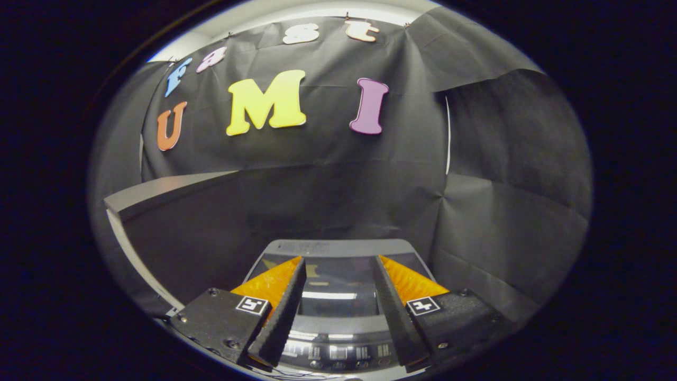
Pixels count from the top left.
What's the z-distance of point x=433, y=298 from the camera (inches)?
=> ~2.7 in
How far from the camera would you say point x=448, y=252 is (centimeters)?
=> ~58.2 cm
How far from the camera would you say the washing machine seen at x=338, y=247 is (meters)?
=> ~0.361 m
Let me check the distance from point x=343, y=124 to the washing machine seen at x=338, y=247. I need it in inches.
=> ~22.1 in
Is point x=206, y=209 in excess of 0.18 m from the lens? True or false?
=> true
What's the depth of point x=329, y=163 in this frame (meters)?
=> ~0.722 m
